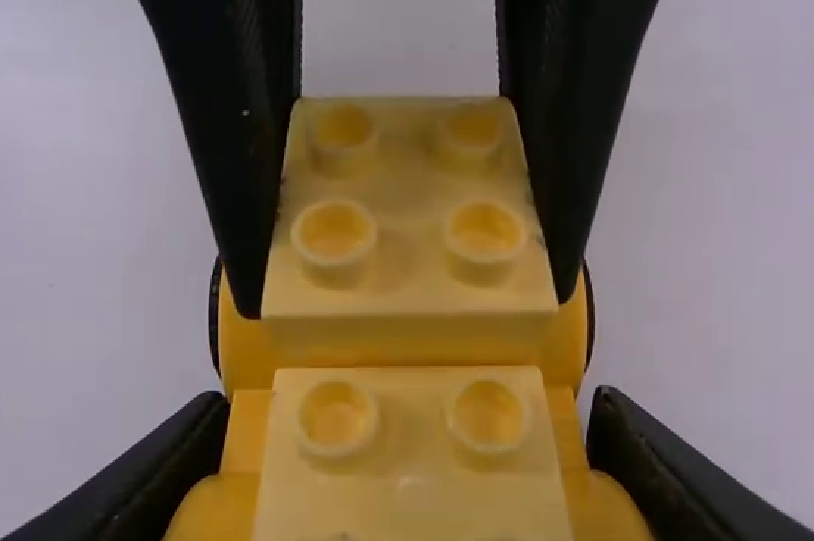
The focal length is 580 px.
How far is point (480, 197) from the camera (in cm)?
7.2
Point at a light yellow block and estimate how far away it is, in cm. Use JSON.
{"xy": [399, 462], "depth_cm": 6.0}
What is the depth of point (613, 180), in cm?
14.8
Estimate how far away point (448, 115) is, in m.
0.08
